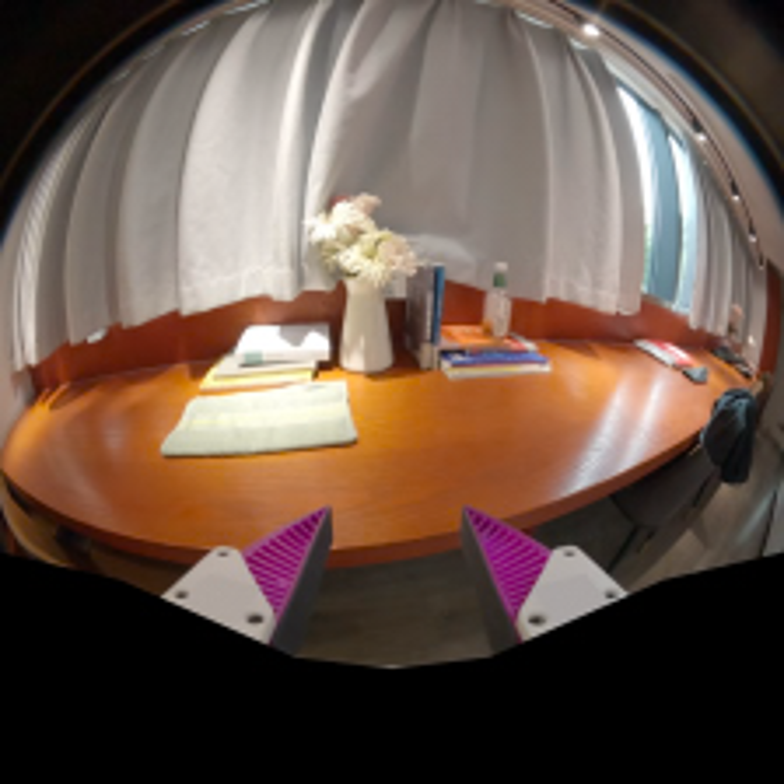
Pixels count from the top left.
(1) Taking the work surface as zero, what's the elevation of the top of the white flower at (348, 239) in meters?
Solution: 0.372
